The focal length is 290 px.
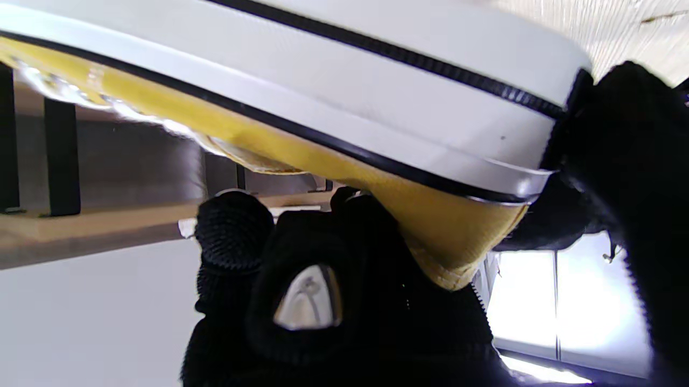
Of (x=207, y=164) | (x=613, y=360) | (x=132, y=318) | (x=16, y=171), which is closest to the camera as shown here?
(x=16, y=171)

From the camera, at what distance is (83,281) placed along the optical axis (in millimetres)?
387

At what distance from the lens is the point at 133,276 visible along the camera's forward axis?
1.409 ft

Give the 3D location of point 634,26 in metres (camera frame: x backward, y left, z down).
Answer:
(-0.284, -0.280, -0.163)

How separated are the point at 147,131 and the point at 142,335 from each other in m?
0.310

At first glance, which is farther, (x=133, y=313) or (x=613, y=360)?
(x=613, y=360)

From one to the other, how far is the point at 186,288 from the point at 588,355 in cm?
381.5

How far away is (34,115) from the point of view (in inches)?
14.52

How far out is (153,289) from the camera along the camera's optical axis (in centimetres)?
44.4

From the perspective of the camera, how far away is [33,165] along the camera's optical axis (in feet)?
1.206

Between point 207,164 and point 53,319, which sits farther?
point 207,164

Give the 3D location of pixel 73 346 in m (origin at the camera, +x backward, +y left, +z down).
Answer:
(-0.365, 0.352, 0.197)

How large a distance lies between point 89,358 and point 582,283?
12.313 ft

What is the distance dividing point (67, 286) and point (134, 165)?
0.610 ft

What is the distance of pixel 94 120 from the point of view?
0.419 metres

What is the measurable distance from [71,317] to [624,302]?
12.748ft

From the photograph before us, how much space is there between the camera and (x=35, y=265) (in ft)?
1.164

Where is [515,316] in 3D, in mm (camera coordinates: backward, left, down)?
(-3168, -1771, 1360)

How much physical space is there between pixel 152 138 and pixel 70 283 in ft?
0.763

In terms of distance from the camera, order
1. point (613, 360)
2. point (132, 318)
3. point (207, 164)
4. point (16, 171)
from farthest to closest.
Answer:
point (613, 360) > point (207, 164) > point (132, 318) > point (16, 171)

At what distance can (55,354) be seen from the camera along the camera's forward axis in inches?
13.88

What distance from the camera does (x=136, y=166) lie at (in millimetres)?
459
